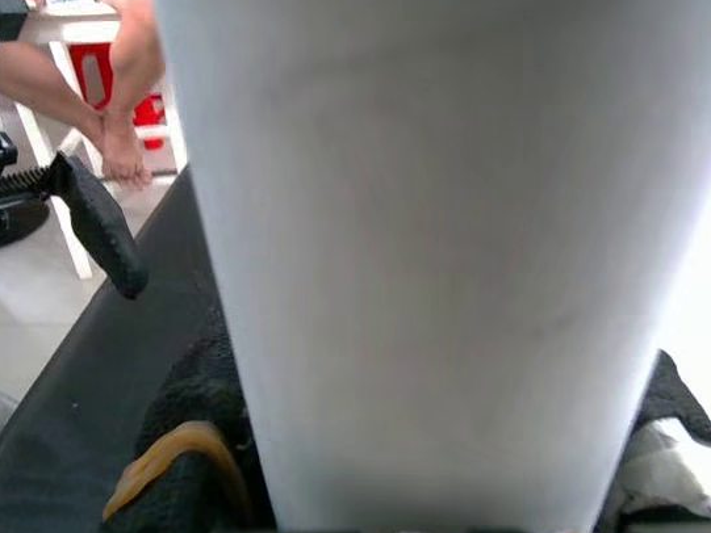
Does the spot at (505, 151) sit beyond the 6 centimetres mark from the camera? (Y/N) N
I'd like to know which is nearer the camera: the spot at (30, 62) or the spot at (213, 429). the spot at (213, 429)
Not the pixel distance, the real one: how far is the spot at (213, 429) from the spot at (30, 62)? approx. 108.0 centimetres
